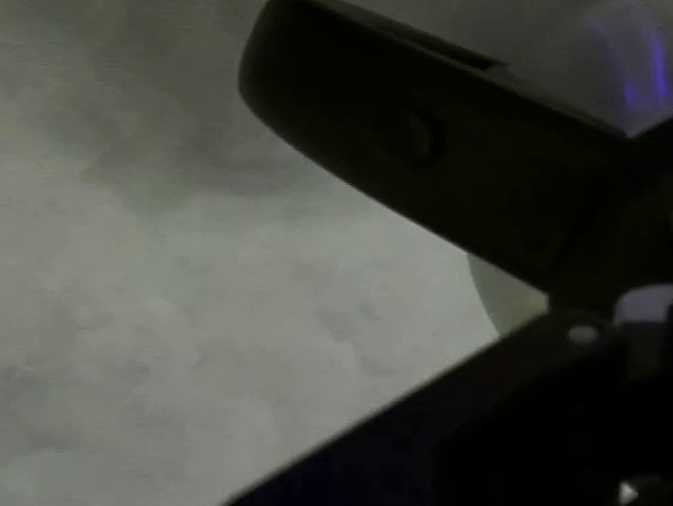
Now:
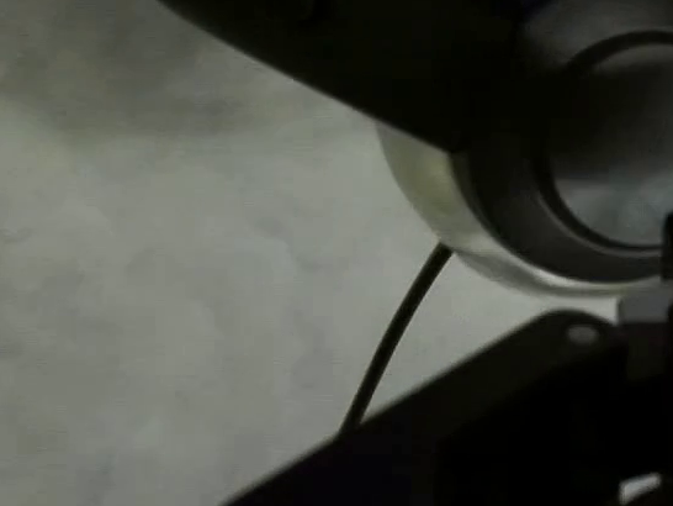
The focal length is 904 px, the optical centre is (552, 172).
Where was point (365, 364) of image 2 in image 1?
hidden
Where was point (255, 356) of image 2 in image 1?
hidden
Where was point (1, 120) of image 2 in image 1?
[85, 210]
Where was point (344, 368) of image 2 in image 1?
hidden
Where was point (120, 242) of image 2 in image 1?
[189, 337]
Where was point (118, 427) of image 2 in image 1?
out of view
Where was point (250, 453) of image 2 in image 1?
out of view
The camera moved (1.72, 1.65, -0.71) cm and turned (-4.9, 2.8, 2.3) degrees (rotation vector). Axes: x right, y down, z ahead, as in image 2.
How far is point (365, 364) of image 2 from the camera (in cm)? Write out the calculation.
Match in image 1: hidden, so can't triangulate
Depth ≈ 47.5 cm
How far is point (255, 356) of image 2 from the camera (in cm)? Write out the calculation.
Match in image 1: hidden, so can't triangulate
Depth ≈ 47.4 cm
